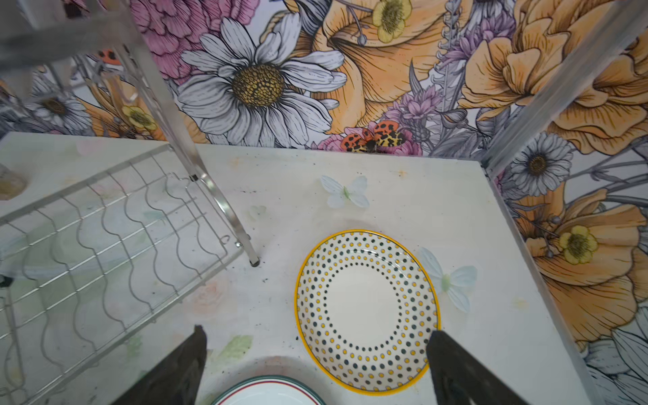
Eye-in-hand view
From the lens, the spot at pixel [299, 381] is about 31.1 centimeters away.
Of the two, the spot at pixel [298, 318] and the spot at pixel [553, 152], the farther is the spot at pixel [553, 152].
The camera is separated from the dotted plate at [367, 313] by 34.4 centimeters.
